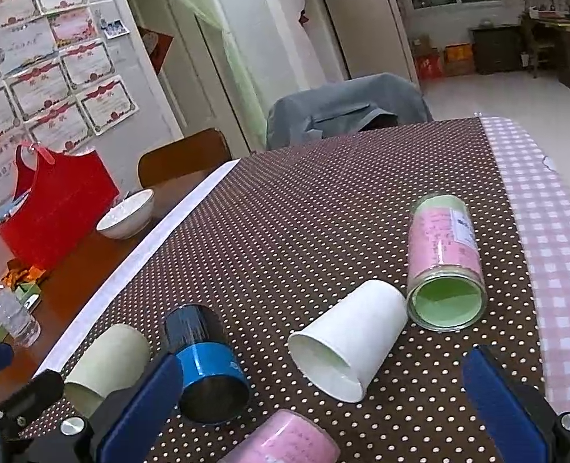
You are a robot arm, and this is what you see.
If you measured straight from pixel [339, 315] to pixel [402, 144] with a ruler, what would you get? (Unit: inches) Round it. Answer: about 19 inches
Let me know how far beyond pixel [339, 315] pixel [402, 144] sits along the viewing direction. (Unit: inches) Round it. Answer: about 15 inches
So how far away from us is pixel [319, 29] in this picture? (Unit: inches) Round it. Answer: about 114 inches
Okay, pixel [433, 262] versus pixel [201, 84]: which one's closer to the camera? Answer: pixel [433, 262]
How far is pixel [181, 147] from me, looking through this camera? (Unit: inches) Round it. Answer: about 48 inches
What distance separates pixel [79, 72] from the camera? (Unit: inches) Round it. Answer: about 47 inches
